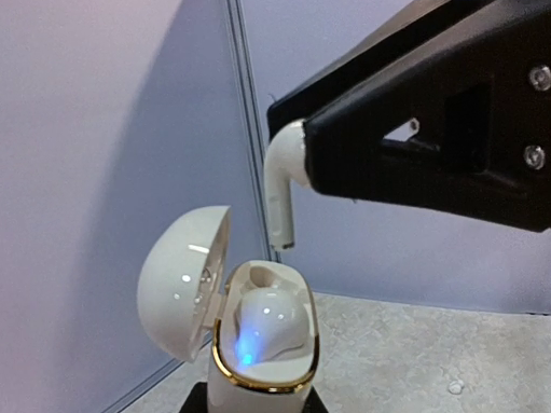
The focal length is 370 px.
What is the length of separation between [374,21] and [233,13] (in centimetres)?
34.6

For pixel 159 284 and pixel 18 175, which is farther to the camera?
pixel 18 175

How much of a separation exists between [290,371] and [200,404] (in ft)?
0.088

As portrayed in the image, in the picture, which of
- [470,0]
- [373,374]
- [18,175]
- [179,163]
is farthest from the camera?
[179,163]

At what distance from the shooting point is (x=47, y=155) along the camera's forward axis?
462mm

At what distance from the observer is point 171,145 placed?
0.675 m

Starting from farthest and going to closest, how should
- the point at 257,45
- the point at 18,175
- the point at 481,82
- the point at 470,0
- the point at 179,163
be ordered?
the point at 257,45, the point at 179,163, the point at 18,175, the point at 470,0, the point at 481,82

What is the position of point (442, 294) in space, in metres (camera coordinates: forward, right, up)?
(0.756, 0.379, -0.197)

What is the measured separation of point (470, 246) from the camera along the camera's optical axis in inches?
27.48

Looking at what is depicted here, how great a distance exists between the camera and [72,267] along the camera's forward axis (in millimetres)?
499

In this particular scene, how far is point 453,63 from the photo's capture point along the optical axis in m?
0.067

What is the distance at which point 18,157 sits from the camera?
42.2cm

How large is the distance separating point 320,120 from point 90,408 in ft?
2.127

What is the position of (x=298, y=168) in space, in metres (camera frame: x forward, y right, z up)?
(0.079, 0.005, 0.008)

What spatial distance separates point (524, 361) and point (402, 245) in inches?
14.56

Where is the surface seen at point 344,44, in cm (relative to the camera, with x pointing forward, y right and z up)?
(71.6, 14.9, 34.0)

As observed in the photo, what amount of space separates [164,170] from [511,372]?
2.315 feet

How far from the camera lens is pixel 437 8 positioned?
92 mm

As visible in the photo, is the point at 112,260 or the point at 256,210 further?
the point at 256,210

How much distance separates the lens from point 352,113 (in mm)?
72

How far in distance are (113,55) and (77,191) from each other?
242mm

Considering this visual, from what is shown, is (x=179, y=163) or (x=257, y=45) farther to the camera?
(x=257, y=45)

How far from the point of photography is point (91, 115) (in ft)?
1.711
